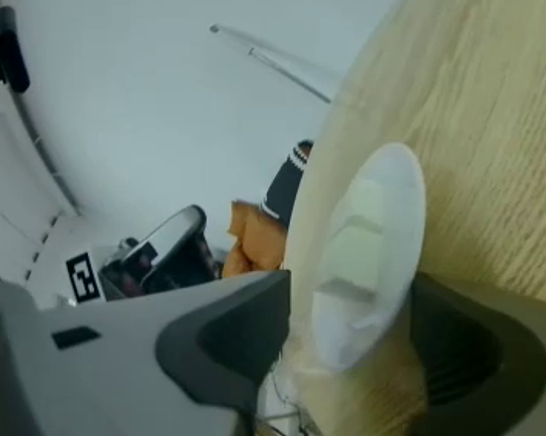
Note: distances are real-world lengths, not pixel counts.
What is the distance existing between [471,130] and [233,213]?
154.6 centimetres

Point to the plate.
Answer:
(381, 190)

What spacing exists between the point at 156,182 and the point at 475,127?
1.841 meters

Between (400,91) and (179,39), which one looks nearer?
(400,91)

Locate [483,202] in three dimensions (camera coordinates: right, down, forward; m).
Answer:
(0.095, -0.002, 0.079)

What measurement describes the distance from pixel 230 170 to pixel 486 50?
51.82 inches

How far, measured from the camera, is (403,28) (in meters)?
0.208

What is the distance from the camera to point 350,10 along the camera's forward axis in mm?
500

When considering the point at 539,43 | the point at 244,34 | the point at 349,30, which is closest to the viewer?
the point at 539,43

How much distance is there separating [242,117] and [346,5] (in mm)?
627

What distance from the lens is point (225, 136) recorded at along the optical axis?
43.85 inches

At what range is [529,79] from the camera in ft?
0.170

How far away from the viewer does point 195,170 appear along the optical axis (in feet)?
4.647

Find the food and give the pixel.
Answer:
(350, 250)

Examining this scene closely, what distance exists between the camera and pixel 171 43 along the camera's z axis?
2.482 feet

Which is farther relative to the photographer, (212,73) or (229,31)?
(212,73)

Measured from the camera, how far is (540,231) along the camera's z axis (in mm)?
51

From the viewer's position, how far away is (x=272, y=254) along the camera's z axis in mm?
1591

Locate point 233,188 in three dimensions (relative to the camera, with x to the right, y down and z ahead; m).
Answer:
(-0.243, -0.174, 1.479)
